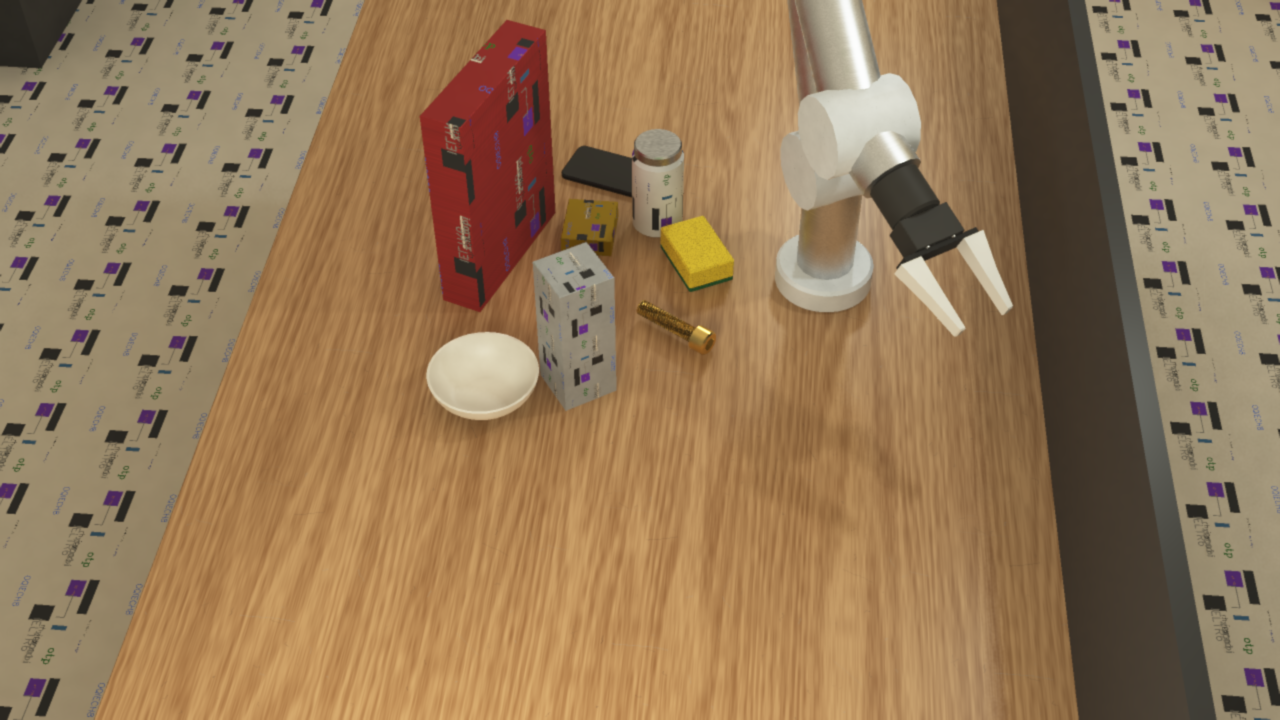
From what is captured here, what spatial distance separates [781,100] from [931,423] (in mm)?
630

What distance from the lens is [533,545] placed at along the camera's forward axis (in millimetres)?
1708

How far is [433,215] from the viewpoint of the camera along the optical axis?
1871 mm

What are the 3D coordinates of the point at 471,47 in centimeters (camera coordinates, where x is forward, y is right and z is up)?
(234.7, -25.0, 46.4)

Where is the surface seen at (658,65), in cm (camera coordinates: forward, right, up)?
(231.5, 2.7, 43.1)

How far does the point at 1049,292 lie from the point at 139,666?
3.576ft

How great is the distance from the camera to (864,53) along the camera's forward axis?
1.689 meters

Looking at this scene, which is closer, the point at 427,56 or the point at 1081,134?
the point at 1081,134

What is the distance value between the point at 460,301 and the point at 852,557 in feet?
1.948

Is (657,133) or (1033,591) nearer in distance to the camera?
(1033,591)

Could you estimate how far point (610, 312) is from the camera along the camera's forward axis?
69.62 inches

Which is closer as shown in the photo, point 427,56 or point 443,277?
point 443,277

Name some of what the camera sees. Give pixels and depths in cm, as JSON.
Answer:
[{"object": "jar", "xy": [657, 181], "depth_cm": 197.8}]

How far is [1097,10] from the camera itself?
3748 millimetres

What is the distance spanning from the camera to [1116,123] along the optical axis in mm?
3448

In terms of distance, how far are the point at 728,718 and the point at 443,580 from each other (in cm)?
34.0

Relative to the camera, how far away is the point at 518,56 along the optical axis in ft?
6.045

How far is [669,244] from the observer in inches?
78.75
